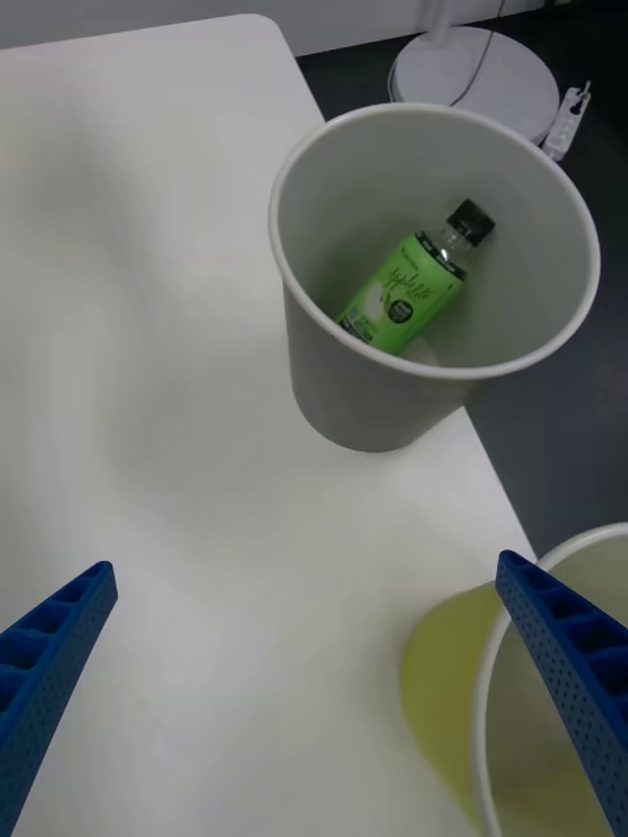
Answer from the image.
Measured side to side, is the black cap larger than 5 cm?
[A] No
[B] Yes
[A]
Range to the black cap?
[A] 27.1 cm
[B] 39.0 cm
[B]
